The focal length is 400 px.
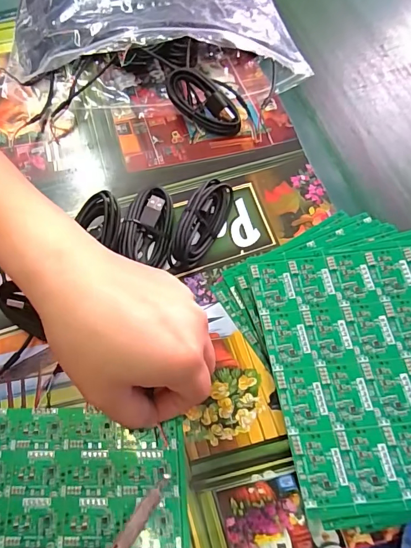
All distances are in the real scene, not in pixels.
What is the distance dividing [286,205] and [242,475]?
0.195 metres

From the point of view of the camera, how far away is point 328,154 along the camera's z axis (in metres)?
0.363

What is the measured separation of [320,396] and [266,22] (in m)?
0.305

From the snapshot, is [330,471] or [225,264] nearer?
[330,471]

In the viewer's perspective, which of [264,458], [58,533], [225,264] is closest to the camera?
[58,533]

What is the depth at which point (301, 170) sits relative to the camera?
0.345 meters

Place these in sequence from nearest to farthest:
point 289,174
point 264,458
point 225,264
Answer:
point 264,458
point 225,264
point 289,174

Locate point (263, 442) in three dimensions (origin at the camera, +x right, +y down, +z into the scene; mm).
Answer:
(30, 101, 271)

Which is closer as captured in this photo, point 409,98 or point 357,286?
point 357,286

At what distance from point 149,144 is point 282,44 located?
0.470 ft

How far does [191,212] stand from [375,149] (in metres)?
0.185

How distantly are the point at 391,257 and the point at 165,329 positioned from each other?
0.165m

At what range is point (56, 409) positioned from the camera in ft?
0.845

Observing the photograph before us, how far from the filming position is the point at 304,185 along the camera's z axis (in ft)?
1.121

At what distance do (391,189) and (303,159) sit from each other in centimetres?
7.4

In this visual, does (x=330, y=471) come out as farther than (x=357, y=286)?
No

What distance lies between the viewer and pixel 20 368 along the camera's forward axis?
0.263 meters

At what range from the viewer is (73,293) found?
0.623ft

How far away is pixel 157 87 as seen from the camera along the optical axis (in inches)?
14.34

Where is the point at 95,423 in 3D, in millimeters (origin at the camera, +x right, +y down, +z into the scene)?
(-74, 93, 258)

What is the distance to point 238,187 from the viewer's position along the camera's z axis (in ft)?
1.093

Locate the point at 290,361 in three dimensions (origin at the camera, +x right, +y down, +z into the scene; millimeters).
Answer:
(45, 48, 257)

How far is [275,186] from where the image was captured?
13.32 inches
